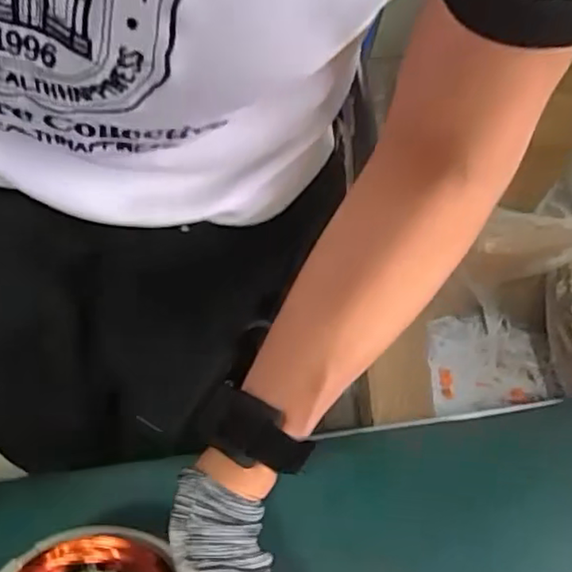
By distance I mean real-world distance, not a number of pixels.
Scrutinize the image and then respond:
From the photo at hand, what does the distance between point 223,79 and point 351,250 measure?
139mm

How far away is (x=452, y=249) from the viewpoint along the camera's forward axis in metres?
0.33

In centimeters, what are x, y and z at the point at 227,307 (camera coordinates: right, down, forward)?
(-4.1, 1.8, 40.9)

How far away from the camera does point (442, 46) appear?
305mm

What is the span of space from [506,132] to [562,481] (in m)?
0.36

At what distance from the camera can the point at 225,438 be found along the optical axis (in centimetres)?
31.1

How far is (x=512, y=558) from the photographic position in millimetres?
496

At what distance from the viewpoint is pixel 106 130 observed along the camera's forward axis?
0.24 m

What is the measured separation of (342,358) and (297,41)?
15.8 cm

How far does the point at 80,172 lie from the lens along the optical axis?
0.29 metres

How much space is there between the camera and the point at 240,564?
0.937 feet

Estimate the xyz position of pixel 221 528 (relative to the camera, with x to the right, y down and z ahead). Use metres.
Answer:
(-0.034, 0.128, 0.293)

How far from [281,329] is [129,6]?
0.19 metres

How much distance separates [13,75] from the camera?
0.21 meters

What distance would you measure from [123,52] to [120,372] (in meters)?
0.27

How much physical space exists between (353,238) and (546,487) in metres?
0.34

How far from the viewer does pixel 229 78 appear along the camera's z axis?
0.22m

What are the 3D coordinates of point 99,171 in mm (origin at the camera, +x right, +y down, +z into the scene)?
(-89, -49, 292)
